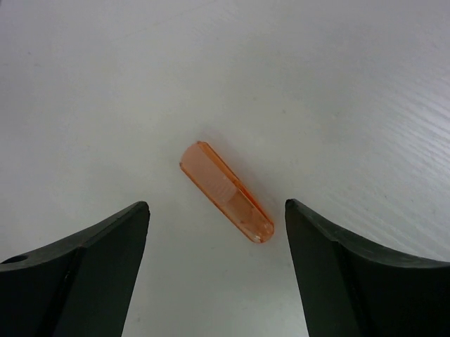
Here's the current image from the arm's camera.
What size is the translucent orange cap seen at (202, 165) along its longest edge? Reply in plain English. The length of the translucent orange cap seen at (202, 165) is about 8.6 cm.
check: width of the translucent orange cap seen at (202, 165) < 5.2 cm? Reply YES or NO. YES.
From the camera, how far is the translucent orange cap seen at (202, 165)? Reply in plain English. The camera sees the translucent orange cap seen at (202, 165) at a depth of 19.9 cm.
